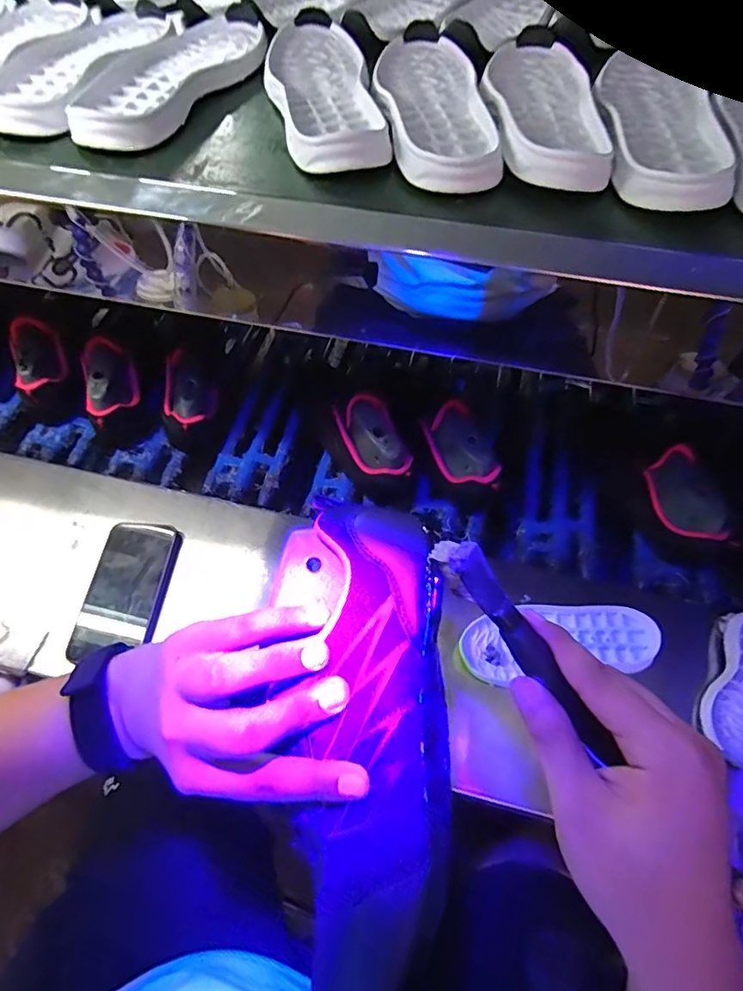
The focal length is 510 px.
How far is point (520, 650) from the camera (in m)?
0.247
